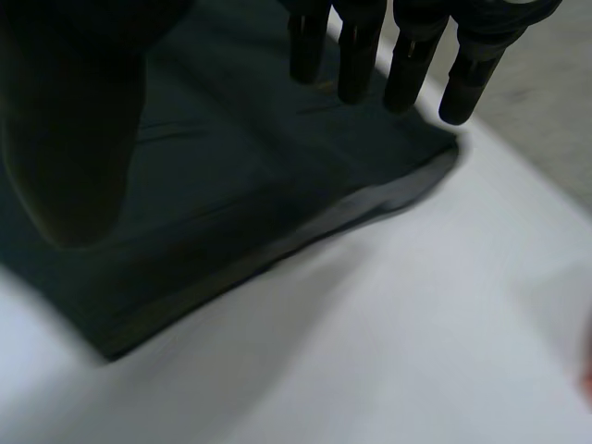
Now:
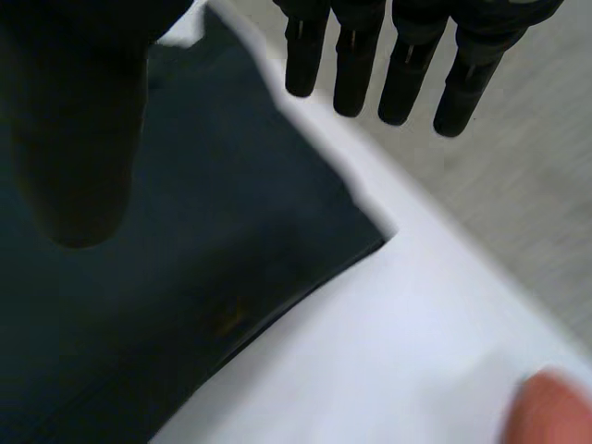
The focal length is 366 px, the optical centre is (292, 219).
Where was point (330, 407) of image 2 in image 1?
[427, 287]
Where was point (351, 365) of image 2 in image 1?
[439, 258]
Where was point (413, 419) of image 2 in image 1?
[501, 307]
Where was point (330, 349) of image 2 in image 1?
[420, 243]
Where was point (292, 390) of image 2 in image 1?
[393, 269]
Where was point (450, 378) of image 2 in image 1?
[530, 282]
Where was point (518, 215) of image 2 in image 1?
[589, 144]
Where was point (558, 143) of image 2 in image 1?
out of view
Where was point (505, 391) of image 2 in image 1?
[584, 300]
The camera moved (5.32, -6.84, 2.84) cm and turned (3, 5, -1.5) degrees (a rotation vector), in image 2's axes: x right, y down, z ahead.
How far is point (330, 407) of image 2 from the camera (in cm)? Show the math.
Same point in image 1: (427, 287)
Lens distortion: small
Corrected for the turn = (427, 287) rotated by (-3, -5, 1.5) degrees = (391, 308)
Parallax in y = 308 - 407 = -99 px
Pixels from centre = 308 - 219 = 89 px
Depth = (focal length × move down - pixels from centre × move ahead) / parallax = (366 × (-6.84) - 89 × 2.84) / (-99) = (-2503.44 - 252.76) / (-99) = -2756.2 / (-99) = 27.8 cm
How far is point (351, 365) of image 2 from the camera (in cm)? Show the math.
Same point in image 1: (439, 258)
Lens distortion: small
Corrected for the turn = (439, 258) rotated by (-3, -5, 1.5) degrees = (403, 279)
Parallax in y = 279 - 365 = -86 px
Pixels from centre = 279 - 219 = 60 px
Depth = (focal length × move down - pixels from centre × move ahead) / parallax = (366 × (-6.84) - 60 × 2.84) / (-86) = (-2503.44 - 170.4) / (-86) = -2673.84 / (-86) = 31.1 cm
